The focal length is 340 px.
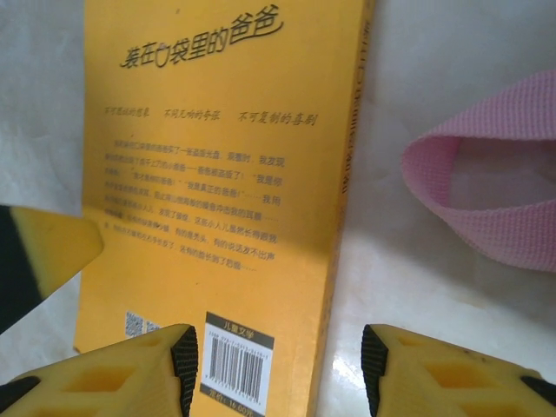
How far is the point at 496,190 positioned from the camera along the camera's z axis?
106 mm

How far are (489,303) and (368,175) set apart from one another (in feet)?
0.188

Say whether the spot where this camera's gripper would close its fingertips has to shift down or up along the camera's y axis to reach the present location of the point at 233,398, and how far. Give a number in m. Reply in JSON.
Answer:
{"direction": "down", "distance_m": 0.045}

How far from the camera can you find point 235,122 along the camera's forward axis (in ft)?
0.442

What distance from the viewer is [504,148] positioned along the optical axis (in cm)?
10.4

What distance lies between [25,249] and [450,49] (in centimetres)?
16.0

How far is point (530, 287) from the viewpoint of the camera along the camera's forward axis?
10.3cm

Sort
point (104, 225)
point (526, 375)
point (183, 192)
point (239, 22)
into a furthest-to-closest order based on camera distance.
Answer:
point (104, 225) > point (183, 192) > point (239, 22) > point (526, 375)

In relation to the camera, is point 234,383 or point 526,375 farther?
point 234,383

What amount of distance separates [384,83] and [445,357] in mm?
90

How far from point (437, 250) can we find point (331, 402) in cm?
7.6

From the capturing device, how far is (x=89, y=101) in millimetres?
179

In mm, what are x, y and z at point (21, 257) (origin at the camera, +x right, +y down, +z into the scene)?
(-91, 16, 119)

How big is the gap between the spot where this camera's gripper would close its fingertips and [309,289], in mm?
35

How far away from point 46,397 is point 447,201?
11.6cm

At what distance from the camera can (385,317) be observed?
4.94 inches

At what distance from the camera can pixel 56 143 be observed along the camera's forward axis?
0.730 feet

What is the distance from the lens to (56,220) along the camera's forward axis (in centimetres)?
13.2

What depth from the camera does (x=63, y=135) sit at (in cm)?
21.8

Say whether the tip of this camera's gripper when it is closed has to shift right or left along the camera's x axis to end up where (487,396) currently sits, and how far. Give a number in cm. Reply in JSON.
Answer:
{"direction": "right", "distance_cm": 3.5}

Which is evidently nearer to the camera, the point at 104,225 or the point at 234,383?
the point at 234,383

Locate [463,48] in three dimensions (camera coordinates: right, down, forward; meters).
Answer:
(0.059, -0.052, 0.107)

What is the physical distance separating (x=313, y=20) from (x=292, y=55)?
0.043 feet

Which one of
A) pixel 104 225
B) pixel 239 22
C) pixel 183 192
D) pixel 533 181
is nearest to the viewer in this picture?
pixel 533 181

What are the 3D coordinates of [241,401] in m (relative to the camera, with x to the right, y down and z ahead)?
(-0.015, 0.081, 0.145)

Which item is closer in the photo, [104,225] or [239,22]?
[239,22]

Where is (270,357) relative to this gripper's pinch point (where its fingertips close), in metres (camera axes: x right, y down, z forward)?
(-0.004, 0.023, 0.043)
